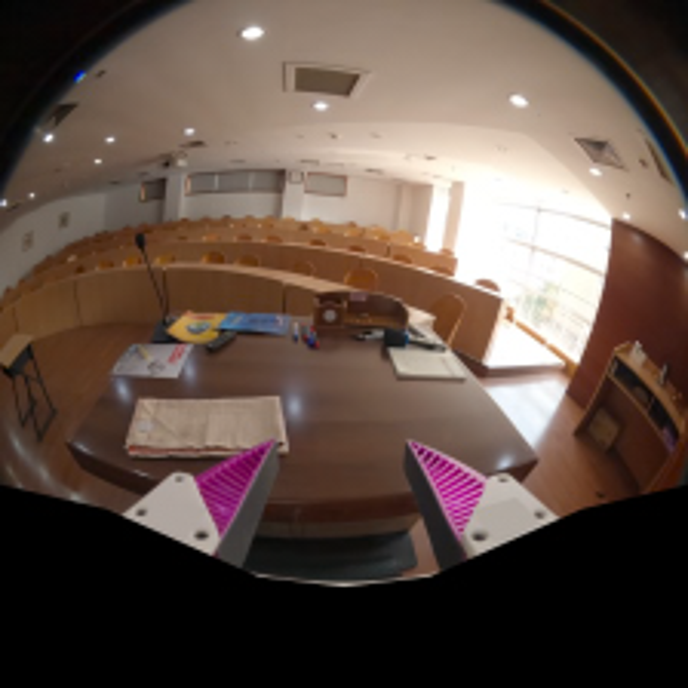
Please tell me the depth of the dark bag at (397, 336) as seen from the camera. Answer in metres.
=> 1.01m.
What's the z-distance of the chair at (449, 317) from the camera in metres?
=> 2.47m.
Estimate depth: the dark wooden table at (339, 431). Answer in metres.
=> 0.60m.
